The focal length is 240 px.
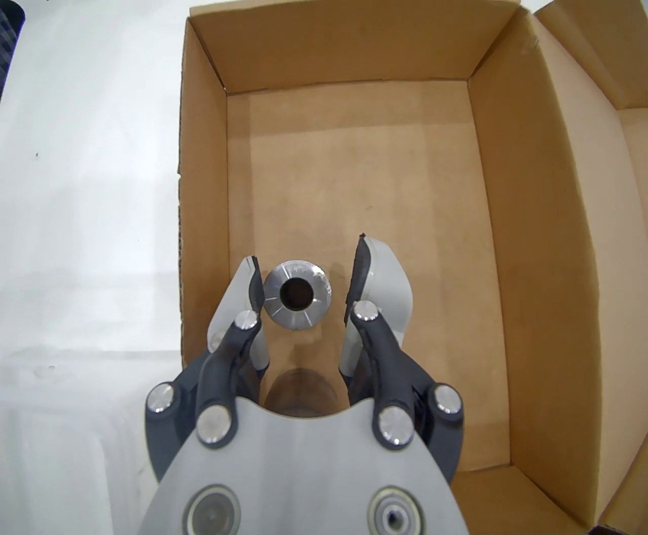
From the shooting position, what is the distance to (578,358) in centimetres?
12.0

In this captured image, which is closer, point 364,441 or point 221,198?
point 364,441

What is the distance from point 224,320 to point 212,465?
0.168ft

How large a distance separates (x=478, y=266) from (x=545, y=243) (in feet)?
0.149

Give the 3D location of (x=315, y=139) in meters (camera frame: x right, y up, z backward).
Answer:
(-0.003, 0.094, -0.190)

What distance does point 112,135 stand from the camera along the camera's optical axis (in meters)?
0.197

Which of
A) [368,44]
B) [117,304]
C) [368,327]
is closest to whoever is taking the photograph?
[368,327]

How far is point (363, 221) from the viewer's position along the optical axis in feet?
0.601

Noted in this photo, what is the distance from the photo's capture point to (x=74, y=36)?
208 mm

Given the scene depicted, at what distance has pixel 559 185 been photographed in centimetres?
12.8

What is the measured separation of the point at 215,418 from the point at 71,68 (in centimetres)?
34.2

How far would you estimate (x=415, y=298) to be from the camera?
17.7cm

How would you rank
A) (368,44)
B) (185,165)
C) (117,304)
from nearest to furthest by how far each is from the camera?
(185,165)
(368,44)
(117,304)

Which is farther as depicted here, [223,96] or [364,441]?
[223,96]

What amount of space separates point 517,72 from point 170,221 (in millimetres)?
267

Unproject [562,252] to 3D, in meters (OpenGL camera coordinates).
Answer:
(0.138, 0.003, -0.128)

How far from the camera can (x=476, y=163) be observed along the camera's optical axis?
0.185m

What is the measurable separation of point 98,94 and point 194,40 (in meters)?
0.133

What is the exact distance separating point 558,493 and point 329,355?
0.538 ft

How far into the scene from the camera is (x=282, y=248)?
0.183 meters

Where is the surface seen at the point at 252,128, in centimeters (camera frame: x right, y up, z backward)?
(-5.3, 10.3, -19.2)

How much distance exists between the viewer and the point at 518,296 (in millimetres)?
158

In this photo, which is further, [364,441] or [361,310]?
[361,310]
